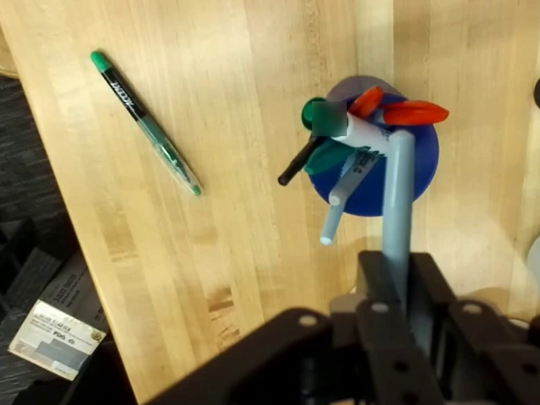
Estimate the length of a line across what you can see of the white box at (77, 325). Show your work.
Real size ≈ 18.9 cm
Endpoints: (39, 298), (100, 341)
Size in the image = √((100 − 39)² + (341 − 298)²) = 75 px
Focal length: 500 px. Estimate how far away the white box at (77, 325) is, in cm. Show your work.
Depth = focal length × real size ÷ size in the image = 500 × 18.9 ÷ 75 = 126.0 cm
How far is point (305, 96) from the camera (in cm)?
38.7
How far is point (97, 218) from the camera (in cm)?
45.0
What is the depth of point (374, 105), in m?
0.270
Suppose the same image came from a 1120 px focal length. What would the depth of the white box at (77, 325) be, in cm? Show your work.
Depth = focal length × real size ÷ size in the image = 1120 × 18.9 ÷ 75 = 282.2 cm
